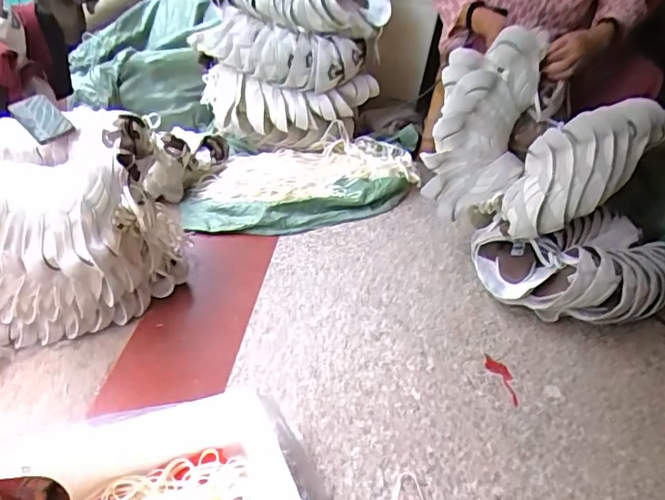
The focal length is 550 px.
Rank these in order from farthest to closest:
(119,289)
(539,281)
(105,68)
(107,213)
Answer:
(105,68)
(539,281)
(119,289)
(107,213)

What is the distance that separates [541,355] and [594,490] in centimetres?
29.2

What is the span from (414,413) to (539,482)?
233 millimetres

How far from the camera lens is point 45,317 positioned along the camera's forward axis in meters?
1.063

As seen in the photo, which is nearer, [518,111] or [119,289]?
[119,289]

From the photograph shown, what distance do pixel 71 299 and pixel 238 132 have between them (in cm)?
72.2

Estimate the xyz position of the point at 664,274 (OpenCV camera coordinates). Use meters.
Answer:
(0.733, 0.055, 1.239)

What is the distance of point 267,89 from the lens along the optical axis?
145.9 centimetres

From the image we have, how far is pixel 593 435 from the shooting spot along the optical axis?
1.016 meters

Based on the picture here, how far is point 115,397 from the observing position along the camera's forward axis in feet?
3.189

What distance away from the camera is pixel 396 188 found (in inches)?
59.14

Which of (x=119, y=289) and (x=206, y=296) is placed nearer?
(x=119, y=289)

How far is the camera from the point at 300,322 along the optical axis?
1.150 meters

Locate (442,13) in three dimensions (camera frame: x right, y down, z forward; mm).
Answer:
(264, -569, 1345)

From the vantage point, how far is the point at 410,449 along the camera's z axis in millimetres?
946

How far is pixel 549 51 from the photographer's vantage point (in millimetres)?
1210

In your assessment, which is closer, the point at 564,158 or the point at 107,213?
the point at 107,213

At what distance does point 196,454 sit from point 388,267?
643 millimetres

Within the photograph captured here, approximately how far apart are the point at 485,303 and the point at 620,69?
0.632m

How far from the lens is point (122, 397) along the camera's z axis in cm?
96.8

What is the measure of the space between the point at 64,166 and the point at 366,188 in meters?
0.759

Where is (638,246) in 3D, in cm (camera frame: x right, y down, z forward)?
(69.7, -0.8, 127.9)

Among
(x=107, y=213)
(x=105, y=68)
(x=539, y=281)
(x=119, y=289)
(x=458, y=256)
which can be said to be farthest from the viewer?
(x=105, y=68)
